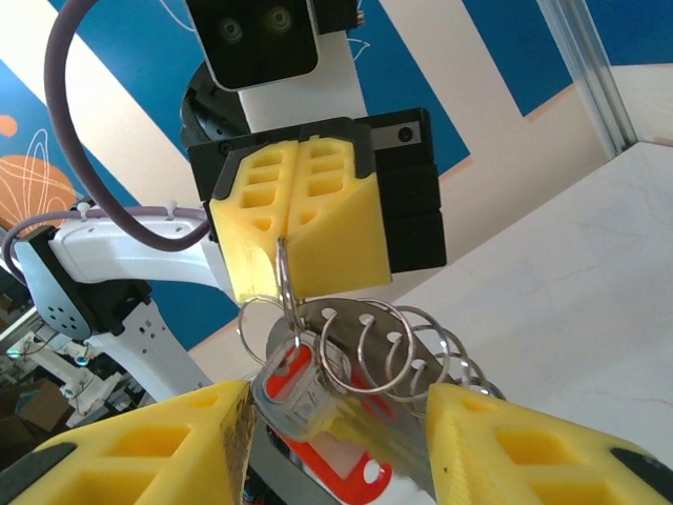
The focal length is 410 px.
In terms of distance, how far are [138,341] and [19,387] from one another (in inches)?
124.86

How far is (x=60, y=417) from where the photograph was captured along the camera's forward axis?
8.389ft

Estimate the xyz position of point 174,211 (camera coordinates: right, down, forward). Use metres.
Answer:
(-0.131, -0.033, 0.337)

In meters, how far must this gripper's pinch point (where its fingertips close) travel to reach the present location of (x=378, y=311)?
0.028

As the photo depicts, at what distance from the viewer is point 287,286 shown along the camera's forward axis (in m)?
0.099

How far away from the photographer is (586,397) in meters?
0.414

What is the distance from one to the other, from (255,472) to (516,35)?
2.578 feet

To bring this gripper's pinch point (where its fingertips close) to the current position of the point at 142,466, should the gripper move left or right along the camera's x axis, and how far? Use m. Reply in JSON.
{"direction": "left", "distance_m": 0.029}

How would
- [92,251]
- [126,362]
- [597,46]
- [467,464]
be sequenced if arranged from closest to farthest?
[467,464], [92,251], [126,362], [597,46]

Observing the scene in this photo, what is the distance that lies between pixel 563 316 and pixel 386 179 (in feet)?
1.453

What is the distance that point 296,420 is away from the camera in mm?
107

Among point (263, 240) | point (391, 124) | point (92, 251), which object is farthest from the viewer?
point (92, 251)

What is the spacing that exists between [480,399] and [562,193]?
2.438 feet

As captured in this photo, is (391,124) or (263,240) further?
(391,124)

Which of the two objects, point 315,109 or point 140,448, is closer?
point 140,448

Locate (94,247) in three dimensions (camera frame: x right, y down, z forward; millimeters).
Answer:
(-204, -4, 348)

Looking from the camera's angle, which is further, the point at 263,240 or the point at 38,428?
the point at 38,428

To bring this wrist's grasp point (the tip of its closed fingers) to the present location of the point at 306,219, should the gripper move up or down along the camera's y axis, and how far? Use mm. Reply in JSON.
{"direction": "up", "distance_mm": 42}

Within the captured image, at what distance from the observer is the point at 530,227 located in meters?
0.691

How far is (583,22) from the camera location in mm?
645

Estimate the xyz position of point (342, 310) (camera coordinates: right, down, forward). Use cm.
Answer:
(0.2, 1.6, 11.2)

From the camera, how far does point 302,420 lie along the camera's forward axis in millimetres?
108

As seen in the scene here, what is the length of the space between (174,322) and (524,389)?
2.177 feet

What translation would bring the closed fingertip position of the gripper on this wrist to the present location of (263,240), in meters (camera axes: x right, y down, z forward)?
(-0.019, -0.037, 0.009)

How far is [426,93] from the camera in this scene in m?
0.700

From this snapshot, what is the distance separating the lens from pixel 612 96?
2.273ft

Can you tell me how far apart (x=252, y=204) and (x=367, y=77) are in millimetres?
634
